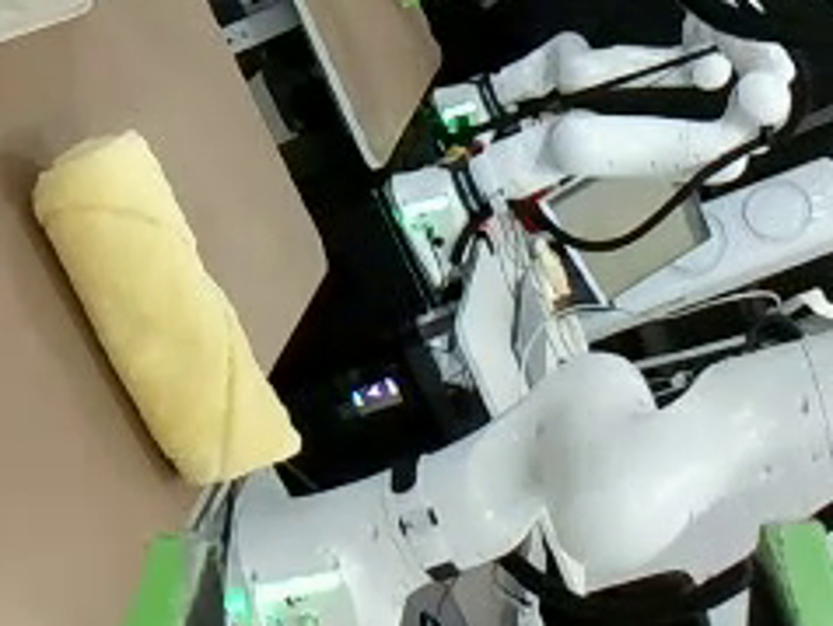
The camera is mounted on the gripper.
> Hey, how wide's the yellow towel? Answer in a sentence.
Side to side, the width of the yellow towel is about 7.4 cm.
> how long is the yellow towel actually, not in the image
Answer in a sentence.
The true length of the yellow towel, not its pixel size, is 21.4 cm.
